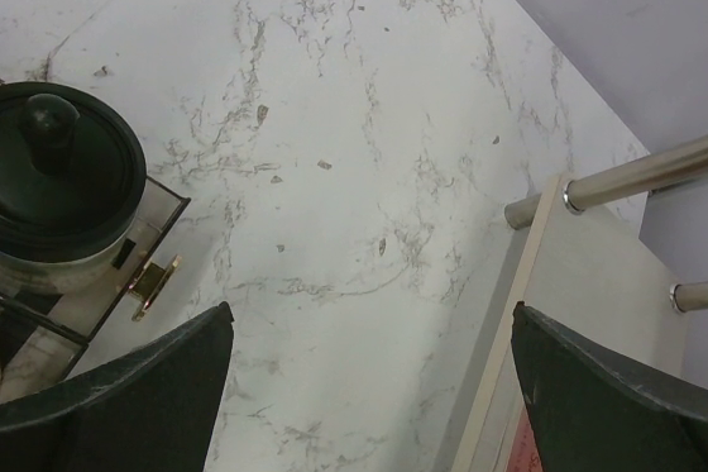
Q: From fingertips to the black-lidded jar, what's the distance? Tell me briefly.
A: Distance is 4.5 in.
